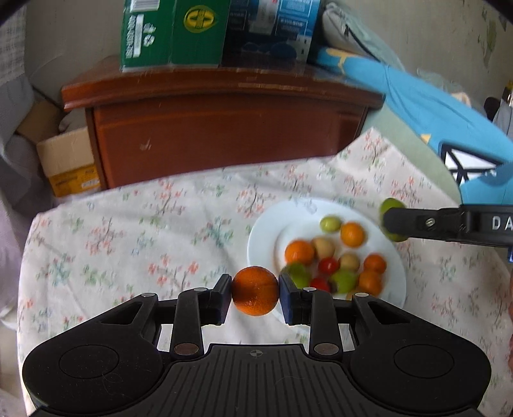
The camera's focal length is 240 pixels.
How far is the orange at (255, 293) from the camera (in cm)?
14.9
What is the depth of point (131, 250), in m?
0.242
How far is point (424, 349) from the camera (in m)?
0.050
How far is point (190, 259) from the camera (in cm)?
24.8
